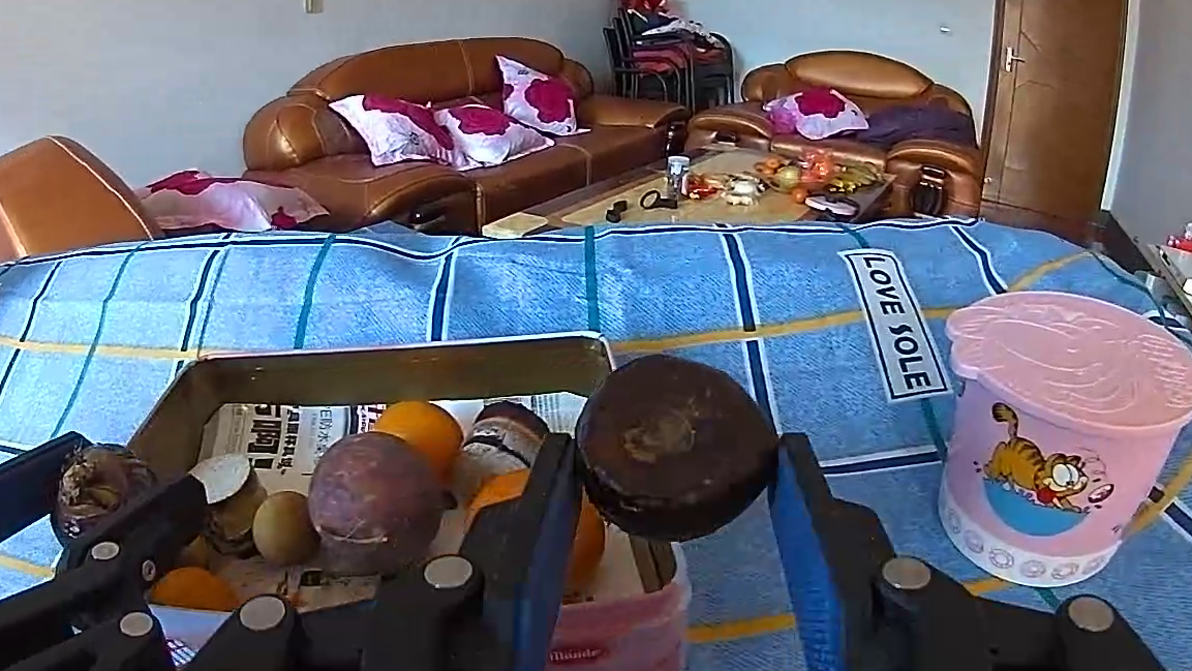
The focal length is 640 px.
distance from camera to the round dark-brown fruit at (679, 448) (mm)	110
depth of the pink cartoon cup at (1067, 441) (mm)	167
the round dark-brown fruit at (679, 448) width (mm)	35
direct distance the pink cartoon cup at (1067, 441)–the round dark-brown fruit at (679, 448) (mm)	137
